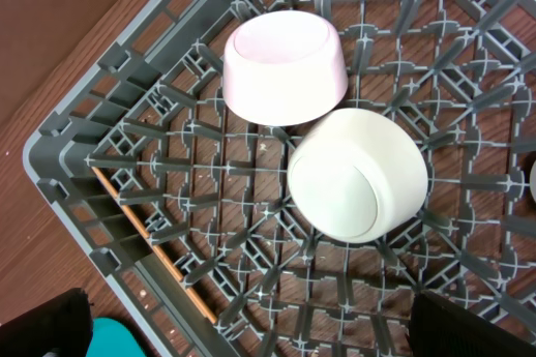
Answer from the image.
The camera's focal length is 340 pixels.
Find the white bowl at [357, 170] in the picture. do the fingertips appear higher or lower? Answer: lower
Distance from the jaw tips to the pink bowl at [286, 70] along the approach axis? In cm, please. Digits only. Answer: 20.6
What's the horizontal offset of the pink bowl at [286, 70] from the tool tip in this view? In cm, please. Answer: right by 2.7
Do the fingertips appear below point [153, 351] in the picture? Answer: no
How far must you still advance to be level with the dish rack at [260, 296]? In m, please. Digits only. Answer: 0.226
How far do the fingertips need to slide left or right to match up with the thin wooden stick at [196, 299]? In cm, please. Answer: left by 6.3
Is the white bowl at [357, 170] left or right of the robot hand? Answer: right
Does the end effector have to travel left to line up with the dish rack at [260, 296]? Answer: no
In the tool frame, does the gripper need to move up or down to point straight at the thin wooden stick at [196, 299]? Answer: down
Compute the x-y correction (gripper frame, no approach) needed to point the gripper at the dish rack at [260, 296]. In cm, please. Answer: right by 1.1 / down by 20.5
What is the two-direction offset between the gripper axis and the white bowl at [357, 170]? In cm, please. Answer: right by 7.9 / down by 2.2
